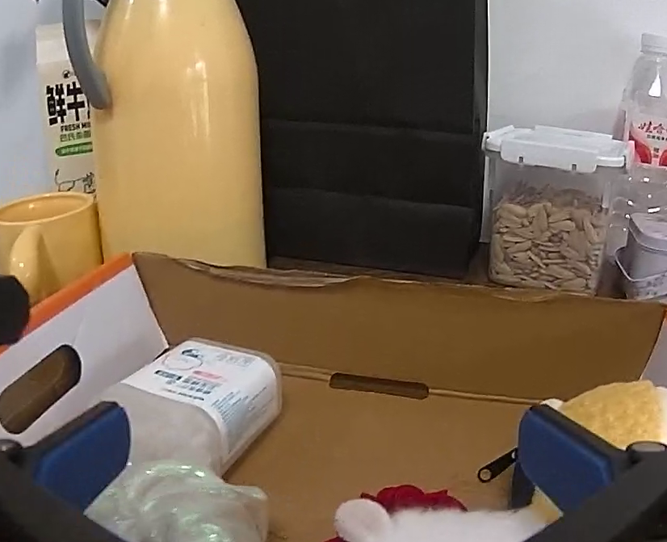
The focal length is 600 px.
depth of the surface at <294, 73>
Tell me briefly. In this image, the depth of the surface at <294, 73> is roughly 0.526 m.
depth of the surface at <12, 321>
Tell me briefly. In this image, the depth of the surface at <12, 321> is roughly 0.146 m.
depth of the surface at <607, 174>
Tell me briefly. In this image, the depth of the surface at <607, 174> is roughly 0.426 m.
